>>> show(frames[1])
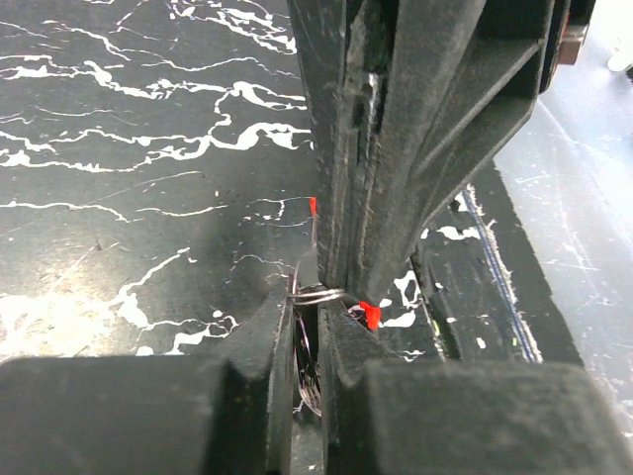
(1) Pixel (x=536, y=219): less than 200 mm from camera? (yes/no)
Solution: no
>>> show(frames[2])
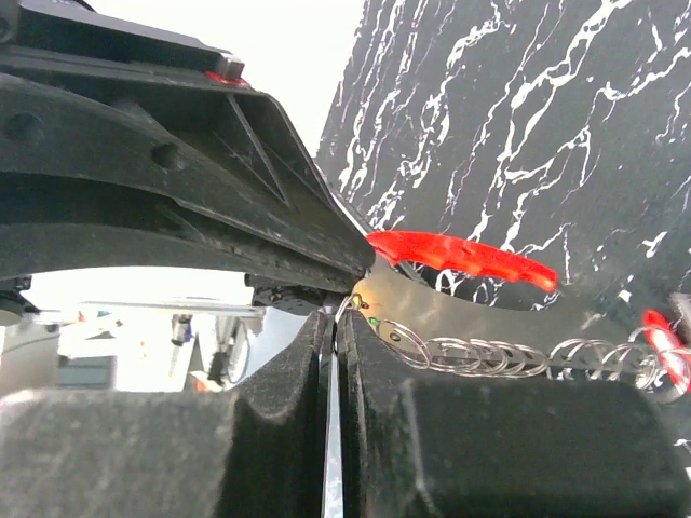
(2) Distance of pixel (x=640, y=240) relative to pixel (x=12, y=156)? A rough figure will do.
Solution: approx. 299 mm
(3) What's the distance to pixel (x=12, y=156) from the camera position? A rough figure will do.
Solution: approx. 99 mm
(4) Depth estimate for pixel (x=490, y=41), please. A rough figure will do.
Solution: approx. 376 mm
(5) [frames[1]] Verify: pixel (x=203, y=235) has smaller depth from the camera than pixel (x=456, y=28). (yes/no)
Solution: no
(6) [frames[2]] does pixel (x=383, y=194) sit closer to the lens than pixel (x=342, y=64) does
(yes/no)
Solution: yes
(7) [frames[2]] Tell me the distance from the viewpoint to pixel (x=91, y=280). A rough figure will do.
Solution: approx. 373 mm
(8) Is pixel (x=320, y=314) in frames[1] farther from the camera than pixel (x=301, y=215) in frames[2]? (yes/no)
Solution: no
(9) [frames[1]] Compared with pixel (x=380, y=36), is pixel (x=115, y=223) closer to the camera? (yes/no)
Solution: no
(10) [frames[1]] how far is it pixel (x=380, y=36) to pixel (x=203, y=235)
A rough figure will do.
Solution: approx. 173 mm
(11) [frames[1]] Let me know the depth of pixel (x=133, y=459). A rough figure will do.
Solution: approx. 29 mm
